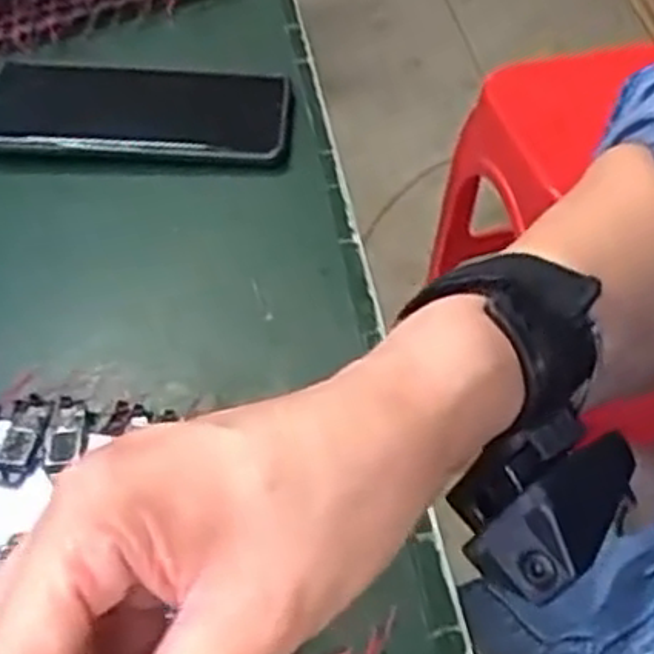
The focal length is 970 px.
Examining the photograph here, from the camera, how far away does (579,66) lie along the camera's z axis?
3.737ft

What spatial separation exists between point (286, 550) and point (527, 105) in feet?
3.32

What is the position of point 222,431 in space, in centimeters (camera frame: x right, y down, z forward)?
(-2.4, 2.4, 22.3)

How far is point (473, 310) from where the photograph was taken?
268 mm

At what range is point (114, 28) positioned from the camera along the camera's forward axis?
0.62 m

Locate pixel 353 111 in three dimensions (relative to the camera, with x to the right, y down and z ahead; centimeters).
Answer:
(4.8, -37.8, 173.7)

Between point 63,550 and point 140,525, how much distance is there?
0.02 m

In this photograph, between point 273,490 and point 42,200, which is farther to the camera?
point 42,200

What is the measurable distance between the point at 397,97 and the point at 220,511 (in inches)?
65.29

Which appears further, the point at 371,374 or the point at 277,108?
the point at 277,108

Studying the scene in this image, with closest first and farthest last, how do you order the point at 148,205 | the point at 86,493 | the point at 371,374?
the point at 86,493
the point at 371,374
the point at 148,205

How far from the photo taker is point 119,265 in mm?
489

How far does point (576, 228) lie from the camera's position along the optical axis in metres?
0.32

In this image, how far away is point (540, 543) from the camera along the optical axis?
26.1cm

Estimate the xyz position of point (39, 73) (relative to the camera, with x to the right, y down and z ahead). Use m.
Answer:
(-0.158, -0.140, 0.558)

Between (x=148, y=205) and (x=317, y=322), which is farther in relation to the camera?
(x=148, y=205)

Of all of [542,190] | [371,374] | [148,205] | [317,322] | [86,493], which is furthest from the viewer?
[542,190]

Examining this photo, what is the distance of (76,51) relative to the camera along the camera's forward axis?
58.6 centimetres

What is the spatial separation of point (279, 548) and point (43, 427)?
19.0 cm

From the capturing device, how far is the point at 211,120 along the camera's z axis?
0.54 meters

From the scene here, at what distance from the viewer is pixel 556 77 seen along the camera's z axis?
1137 mm

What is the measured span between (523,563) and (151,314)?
23.6cm

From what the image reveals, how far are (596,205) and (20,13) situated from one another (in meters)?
0.41
